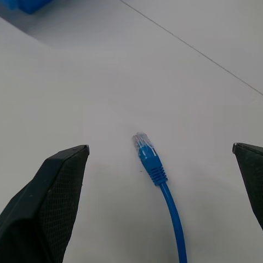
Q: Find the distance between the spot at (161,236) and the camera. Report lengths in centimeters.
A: 13.7 centimeters
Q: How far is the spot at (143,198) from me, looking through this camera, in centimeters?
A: 14.8 centimeters
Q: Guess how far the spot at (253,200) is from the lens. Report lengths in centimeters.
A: 8.3 centimeters
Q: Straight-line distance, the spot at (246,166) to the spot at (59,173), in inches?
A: 2.9 inches
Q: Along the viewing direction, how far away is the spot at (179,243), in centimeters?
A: 13.0 centimeters
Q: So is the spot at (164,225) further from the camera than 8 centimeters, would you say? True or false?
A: True
